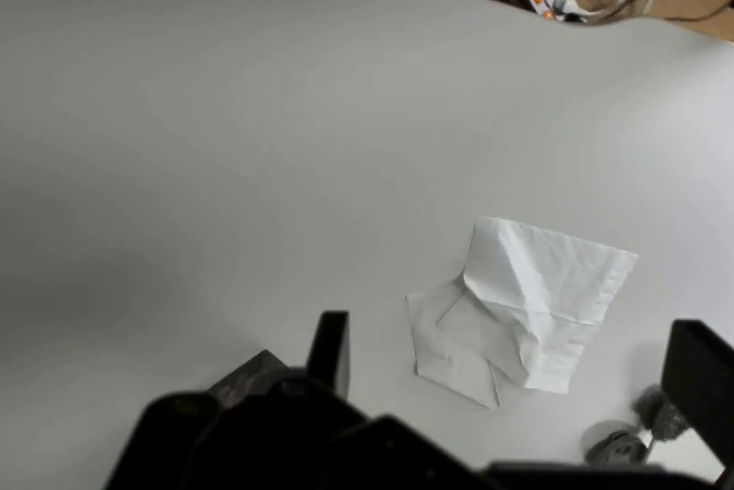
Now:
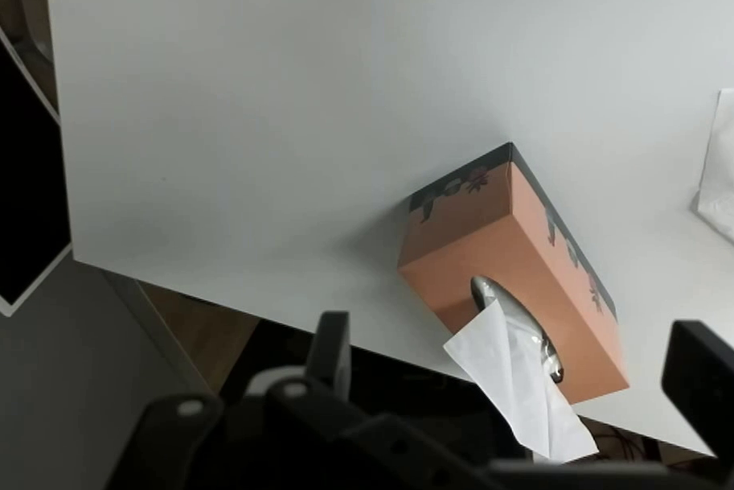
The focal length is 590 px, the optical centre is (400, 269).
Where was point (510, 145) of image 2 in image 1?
[265, 352]
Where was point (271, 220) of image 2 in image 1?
[69, 441]
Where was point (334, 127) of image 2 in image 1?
[114, 360]
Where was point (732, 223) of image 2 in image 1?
[445, 379]
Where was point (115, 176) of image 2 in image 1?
out of view
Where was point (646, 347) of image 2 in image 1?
hidden
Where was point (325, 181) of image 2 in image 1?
[115, 401]
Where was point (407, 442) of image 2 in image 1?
on the gripper
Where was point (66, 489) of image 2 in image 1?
out of view
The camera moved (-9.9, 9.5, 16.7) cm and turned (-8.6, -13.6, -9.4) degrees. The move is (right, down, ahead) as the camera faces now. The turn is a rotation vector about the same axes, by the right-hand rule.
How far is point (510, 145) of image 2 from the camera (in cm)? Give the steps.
Same point in image 1: (265, 352)
Lens distortion: small
With the camera's turn undone = (265, 352) rotated by (8.6, 13.6, 9.4) degrees = (403, 251)
Shift in x = 403 − 510 = -107 px
Pixels from centre = 403 − 400 = 3 px
Depth = (focal length × move right − pixels from centre × move ahead) / shift = (590 × (-9.9) − 3 × 16.7) / (-107) = (-5841 − 50.1) / (-107) = -5891.1 / (-107) = 55.1 cm
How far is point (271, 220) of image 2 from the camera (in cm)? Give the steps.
Same point in image 1: (69, 441)
Lens distortion: small
With the camera's turn undone = (69, 441) rotated by (8.6, 13.6, 9.4) degrees = (226, 298)
Shift in y = 298 − 220 = 78 px
Pixels from centre = 298 − 269 = 29 px
Depth = (focal length × move down − pixels from centre × move ahead) / shift = (590 × 9.5 − 29 × 16.7) / 78 = (5605 − 484.3) / 78 = 5120.7 / 78 = 65.6 cm
